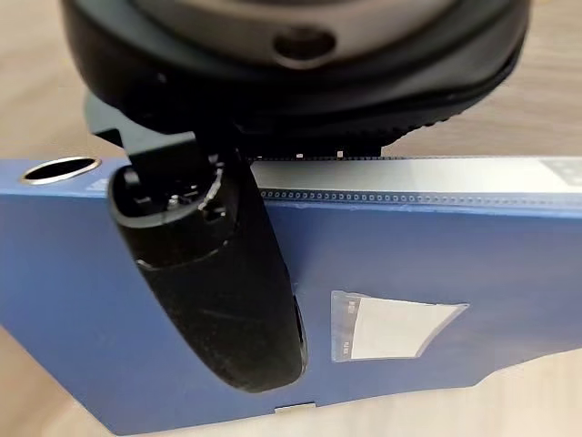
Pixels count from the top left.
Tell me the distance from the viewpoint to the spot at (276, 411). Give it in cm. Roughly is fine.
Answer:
20 cm
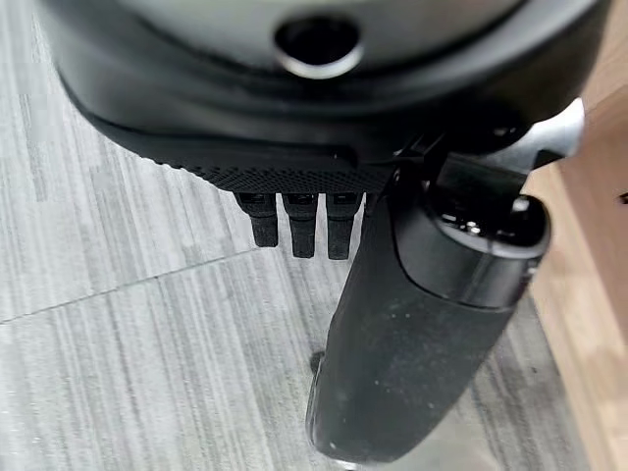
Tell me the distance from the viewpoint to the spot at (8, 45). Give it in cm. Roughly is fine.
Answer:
65 cm
